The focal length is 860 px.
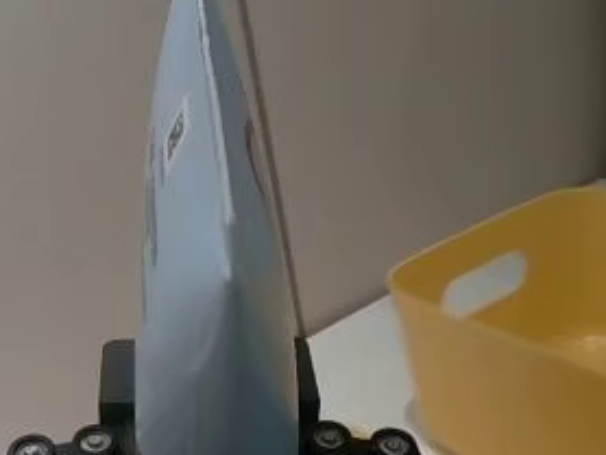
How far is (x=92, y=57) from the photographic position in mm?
564

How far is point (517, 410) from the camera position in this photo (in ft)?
1.628

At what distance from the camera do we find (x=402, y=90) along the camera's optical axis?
80.4 centimetres

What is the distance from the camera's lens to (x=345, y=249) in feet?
2.626

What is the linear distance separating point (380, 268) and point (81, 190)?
0.352 m

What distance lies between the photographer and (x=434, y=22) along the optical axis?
0.811 meters

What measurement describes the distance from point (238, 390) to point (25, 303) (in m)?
0.479

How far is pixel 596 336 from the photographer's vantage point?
69.3cm

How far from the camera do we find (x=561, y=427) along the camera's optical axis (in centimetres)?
47.3

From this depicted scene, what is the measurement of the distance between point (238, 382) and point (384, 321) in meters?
0.679

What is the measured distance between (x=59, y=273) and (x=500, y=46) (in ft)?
1.703

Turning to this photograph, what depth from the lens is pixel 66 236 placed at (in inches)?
22.62

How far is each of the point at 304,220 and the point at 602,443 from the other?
357 mm

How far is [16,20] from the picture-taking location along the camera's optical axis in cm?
51.7

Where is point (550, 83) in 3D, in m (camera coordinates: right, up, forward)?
(0.257, 0.151, 0.962)

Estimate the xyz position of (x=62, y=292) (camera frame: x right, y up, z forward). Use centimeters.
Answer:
(-16.7, -4.5, 57.9)

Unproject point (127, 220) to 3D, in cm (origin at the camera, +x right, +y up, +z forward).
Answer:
(-12.8, 0.5, 61.2)
